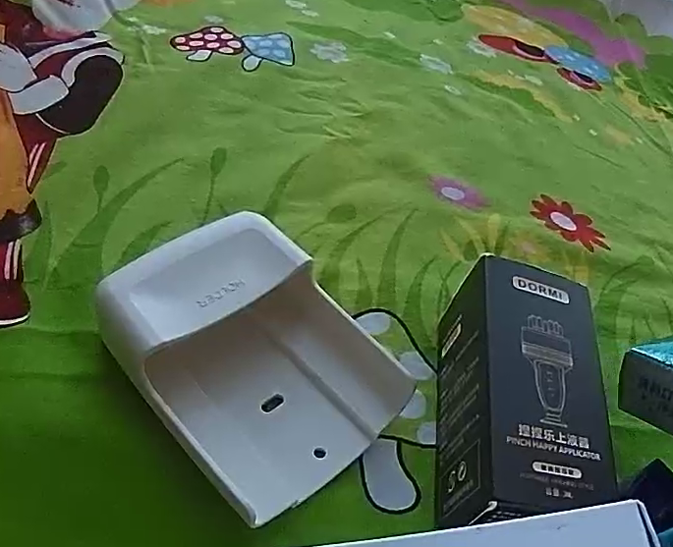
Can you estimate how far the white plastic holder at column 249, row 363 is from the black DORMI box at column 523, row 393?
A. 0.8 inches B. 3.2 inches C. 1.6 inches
B. 3.2 inches
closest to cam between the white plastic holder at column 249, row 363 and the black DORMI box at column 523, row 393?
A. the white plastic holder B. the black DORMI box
B. the black DORMI box
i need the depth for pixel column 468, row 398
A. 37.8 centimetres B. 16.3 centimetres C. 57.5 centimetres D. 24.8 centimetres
B. 16.3 centimetres
